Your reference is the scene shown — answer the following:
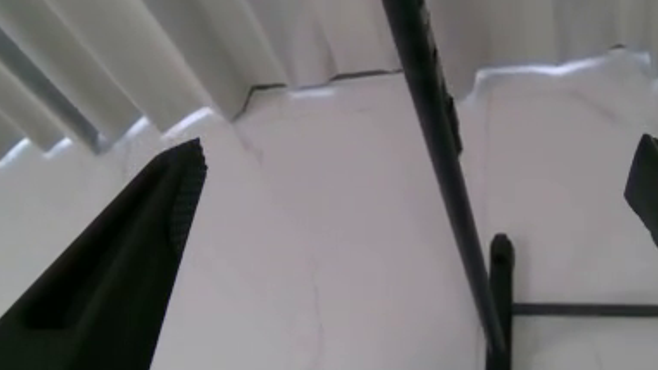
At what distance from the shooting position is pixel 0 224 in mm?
1422

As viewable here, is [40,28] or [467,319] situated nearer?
[467,319]

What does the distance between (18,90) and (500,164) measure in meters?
1.175

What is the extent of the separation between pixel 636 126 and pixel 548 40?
0.276 metres

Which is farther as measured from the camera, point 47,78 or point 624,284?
point 47,78

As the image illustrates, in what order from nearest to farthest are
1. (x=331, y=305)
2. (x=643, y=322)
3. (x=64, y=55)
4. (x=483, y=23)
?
1. (x=643, y=322)
2. (x=331, y=305)
3. (x=483, y=23)
4. (x=64, y=55)

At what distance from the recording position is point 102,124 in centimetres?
142.0

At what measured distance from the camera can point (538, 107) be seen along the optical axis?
1068 millimetres

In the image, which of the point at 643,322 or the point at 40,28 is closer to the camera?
the point at 643,322

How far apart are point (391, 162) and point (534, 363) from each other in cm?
47.5

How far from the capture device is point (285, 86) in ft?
4.489

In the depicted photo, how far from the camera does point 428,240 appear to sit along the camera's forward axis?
0.974m

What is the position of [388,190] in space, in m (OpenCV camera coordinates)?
(0.117, 0.010, 1.071)

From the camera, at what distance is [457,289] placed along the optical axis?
0.890 metres

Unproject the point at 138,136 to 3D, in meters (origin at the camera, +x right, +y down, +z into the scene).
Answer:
(-0.473, -0.122, 1.438)

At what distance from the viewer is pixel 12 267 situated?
130.9cm

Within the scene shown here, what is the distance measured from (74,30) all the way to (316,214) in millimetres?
650

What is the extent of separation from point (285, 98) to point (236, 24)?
201mm

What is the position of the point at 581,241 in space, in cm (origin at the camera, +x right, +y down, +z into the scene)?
(40.8, 9.2, 87.1)

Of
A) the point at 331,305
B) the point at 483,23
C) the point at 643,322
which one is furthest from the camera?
the point at 483,23

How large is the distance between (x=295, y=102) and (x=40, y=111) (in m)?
0.663

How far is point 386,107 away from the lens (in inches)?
47.69

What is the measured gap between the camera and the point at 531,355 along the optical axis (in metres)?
0.796
